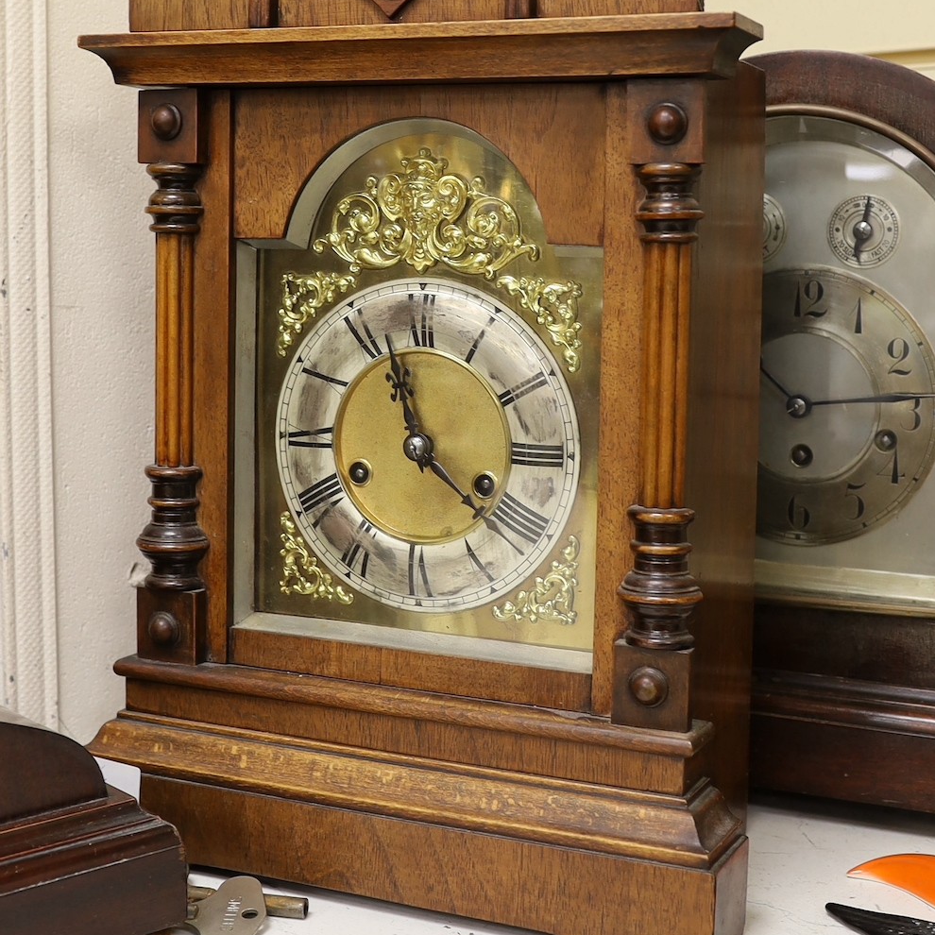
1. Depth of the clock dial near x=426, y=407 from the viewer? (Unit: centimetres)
86.4
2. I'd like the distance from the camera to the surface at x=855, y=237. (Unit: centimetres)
94.5
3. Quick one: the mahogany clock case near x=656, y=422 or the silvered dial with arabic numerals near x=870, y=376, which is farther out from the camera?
silvered dial with arabic numerals
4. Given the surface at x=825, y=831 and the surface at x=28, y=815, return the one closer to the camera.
surface at x=28, y=815
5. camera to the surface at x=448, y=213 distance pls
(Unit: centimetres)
85.5
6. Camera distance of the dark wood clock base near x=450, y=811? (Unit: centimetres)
82.7
